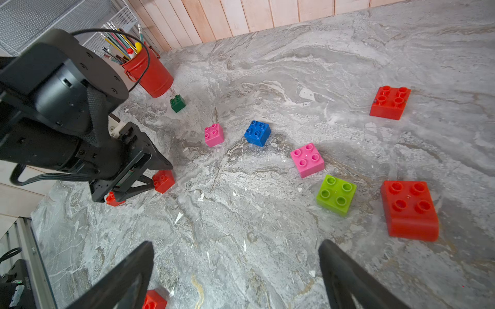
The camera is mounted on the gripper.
Is the smaller-looking pink brick at (308, 160) sitting left or right of the fingertips? -> right
Is the lime brick at (336, 194) sitting left or right of the fingertips? -> right
how far ahead of the gripper tips is the smaller-looking pink brick at (308, 160) along its axis -> about 13.7 cm
Determine the axial distance between the fingertips and the lime brick at (336, 194). -> about 9.2 cm
